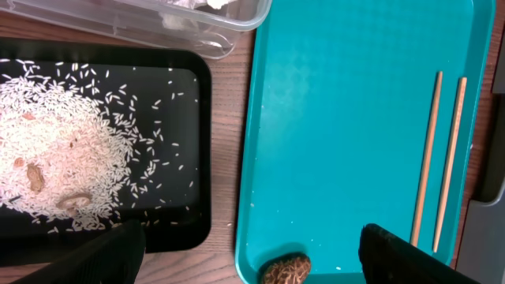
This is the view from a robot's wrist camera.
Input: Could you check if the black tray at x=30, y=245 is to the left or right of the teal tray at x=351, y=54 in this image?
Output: Left
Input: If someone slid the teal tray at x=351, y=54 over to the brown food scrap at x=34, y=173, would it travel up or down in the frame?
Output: Down
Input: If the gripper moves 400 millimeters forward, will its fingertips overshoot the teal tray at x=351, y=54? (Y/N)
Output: Y
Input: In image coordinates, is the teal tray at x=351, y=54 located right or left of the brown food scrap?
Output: Right
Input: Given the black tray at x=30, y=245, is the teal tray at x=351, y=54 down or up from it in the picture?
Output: Up
